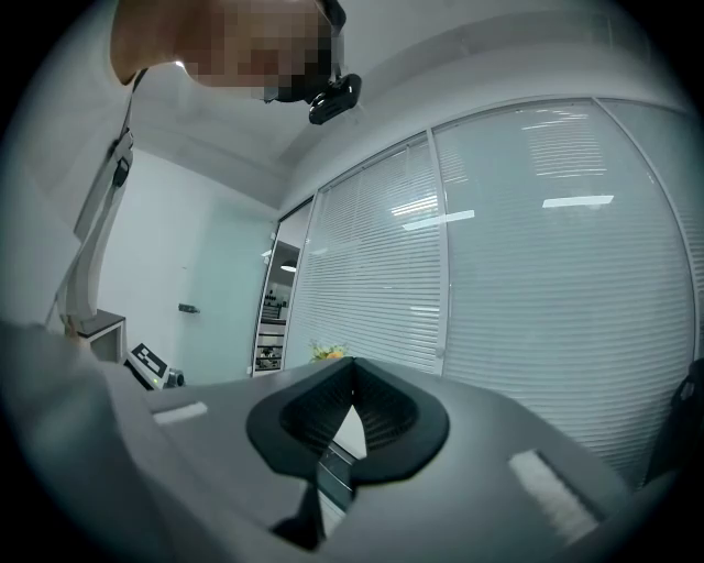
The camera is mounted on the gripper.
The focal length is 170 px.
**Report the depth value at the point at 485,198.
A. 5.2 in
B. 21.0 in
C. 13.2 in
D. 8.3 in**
B

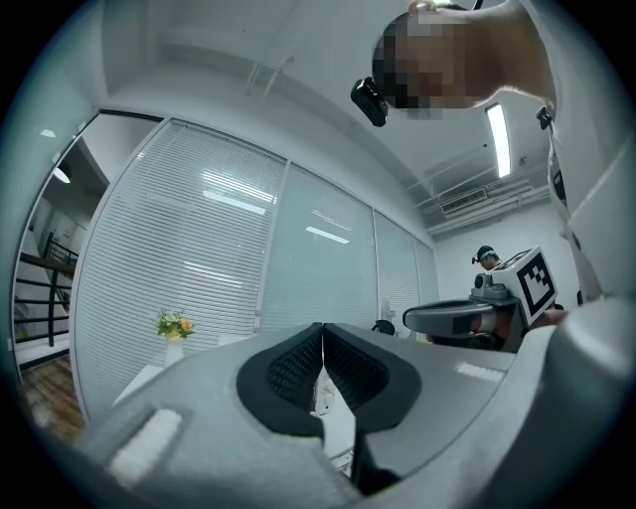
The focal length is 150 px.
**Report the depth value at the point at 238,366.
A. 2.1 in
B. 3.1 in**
A

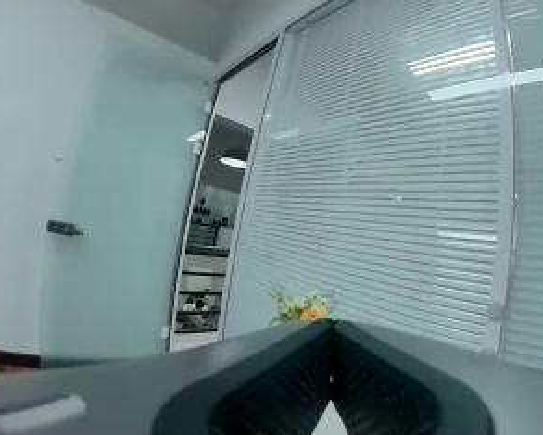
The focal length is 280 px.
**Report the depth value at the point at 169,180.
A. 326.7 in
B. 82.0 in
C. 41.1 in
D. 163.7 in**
B

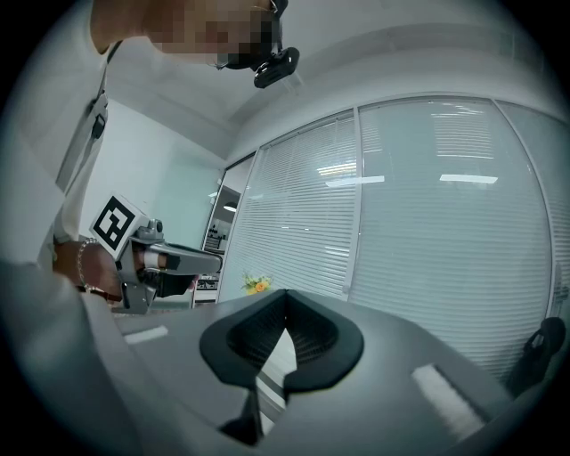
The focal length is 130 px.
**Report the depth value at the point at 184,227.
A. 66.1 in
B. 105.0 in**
A

